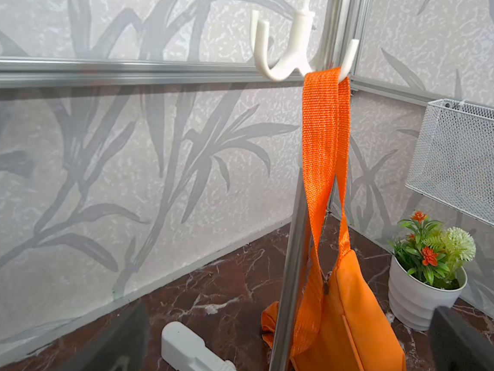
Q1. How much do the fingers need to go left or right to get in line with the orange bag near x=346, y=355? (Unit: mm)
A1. 54 mm to the right

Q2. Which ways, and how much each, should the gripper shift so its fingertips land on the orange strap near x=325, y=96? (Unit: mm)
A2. 25 mm to the right, 34 mm up and 128 mm forward

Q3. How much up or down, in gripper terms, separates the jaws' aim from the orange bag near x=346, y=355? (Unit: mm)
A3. 188 mm down

